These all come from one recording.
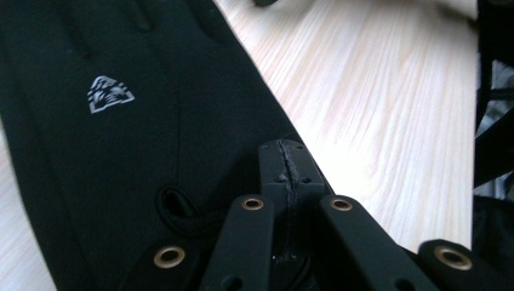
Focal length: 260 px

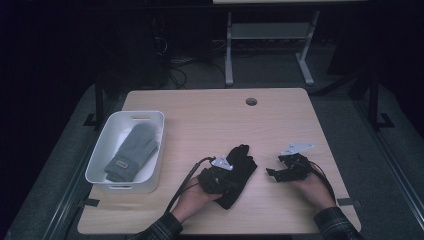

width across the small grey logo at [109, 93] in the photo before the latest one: 15mm.
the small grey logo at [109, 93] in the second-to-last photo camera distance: 108mm.
